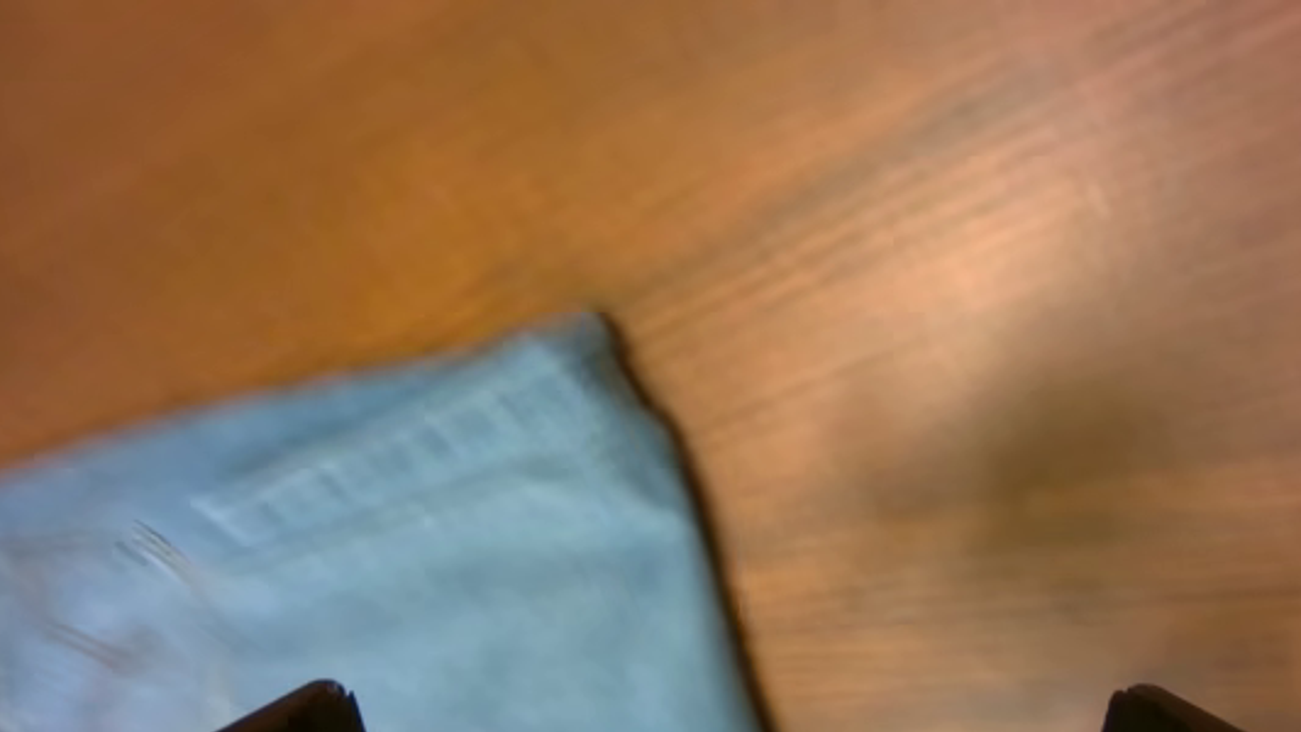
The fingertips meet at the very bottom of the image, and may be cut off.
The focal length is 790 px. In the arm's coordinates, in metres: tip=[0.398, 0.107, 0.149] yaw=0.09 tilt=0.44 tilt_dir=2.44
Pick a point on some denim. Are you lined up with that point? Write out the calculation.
Denim: pixel (408, 533)
Going straight down, the gripper lands at: (895, 491)
Offset right in the image ≈ -0.178 m
Offset up in the image ≈ -0.026 m
Image right, in the arm's axes = (cos(yaw), sin(yaw)) = (cos(0.09), sin(0.09)) = (0.996, 0.090)
Image up, in the arm's axes = (-sin(yaw), cos(yaw)) = (-0.090, 0.996)
Move = offset right · image right + offset up · image up = -0.178 · (0.996, 0.090) + (-0.026) · (-0.090, 0.996) = (-0.175, -0.042) m
Goal = tip + move = (0.398, 0.107) + (-0.175, -0.042) = (0.223, 0.065) m
Length of the move = √((-0.175)² + (-0.042)²) = 0.180 m
Lined up (within 0.02 m)? 0.180 ≥ 0.02, so no
